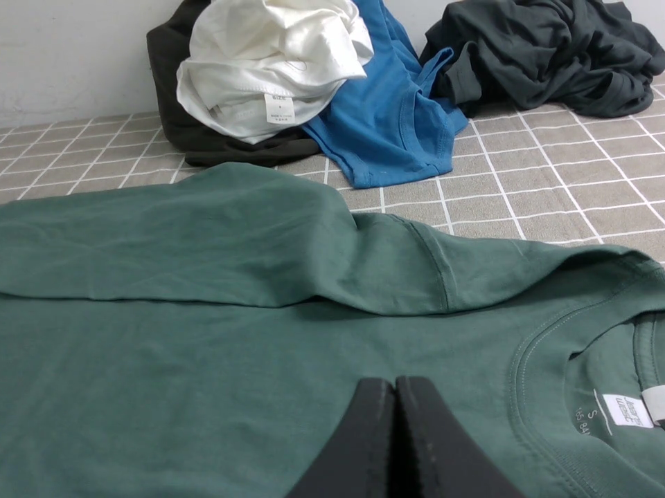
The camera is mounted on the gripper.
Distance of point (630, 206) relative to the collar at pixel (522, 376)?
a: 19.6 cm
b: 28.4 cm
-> a: 19.6 cm
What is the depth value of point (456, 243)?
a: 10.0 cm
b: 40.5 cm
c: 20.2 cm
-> b: 40.5 cm
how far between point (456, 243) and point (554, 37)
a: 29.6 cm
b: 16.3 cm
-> a: 29.6 cm
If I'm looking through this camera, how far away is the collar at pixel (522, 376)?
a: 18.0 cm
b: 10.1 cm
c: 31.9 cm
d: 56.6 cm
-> c: 31.9 cm
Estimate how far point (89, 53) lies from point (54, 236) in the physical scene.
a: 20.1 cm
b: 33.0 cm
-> b: 33.0 cm
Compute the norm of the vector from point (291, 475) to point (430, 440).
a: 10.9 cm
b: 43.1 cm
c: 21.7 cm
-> c: 21.7 cm
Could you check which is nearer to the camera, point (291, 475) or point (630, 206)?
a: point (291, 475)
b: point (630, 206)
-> a: point (291, 475)
